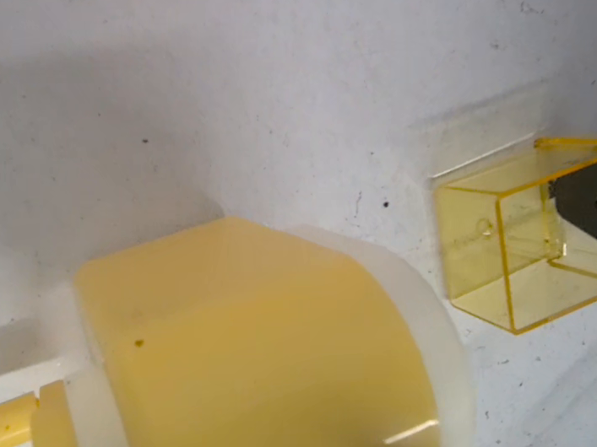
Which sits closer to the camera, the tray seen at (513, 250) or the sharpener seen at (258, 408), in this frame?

sharpener

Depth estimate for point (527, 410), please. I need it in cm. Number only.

25.1

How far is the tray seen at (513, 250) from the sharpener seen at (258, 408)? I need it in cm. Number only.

15.7

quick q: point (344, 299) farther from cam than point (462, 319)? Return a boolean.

False

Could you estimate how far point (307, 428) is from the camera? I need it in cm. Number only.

9.2

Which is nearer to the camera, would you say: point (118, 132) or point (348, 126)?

point (118, 132)

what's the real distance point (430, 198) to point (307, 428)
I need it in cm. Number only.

12.9

